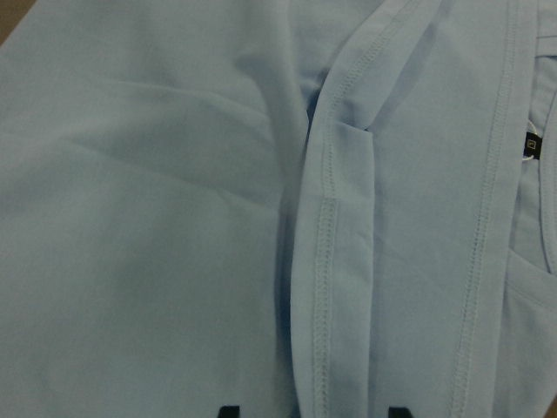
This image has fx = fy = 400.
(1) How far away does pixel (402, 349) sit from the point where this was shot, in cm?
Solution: 19.4 cm.
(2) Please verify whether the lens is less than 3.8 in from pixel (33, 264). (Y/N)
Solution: N.
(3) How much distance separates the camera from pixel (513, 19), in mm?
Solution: 276 mm.
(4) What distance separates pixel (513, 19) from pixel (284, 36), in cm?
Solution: 16.0 cm.
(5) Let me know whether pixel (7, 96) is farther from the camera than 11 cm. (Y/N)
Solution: Y.
